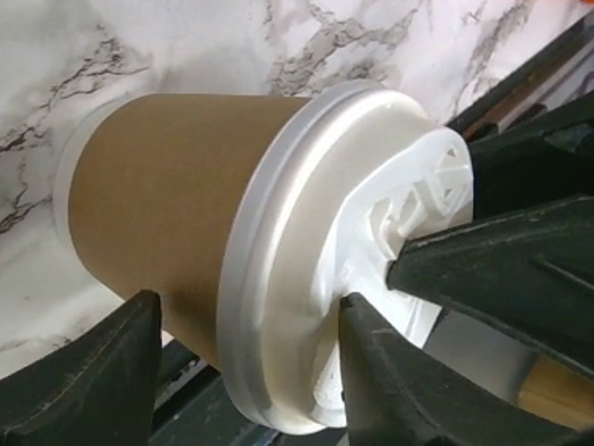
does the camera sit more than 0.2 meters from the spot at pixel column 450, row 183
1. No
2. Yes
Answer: 1.
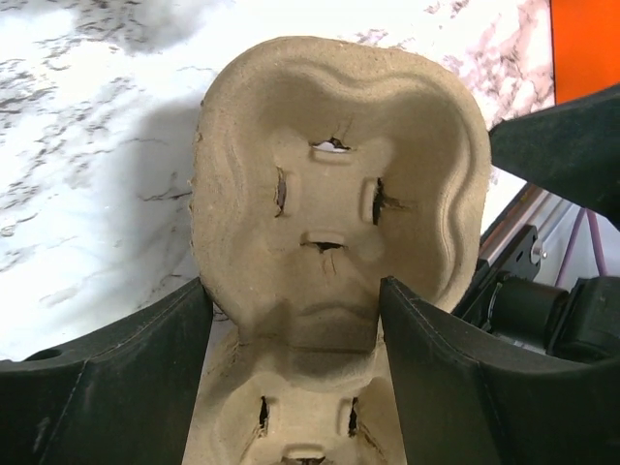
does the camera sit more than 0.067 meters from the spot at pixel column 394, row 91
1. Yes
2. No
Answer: 1.
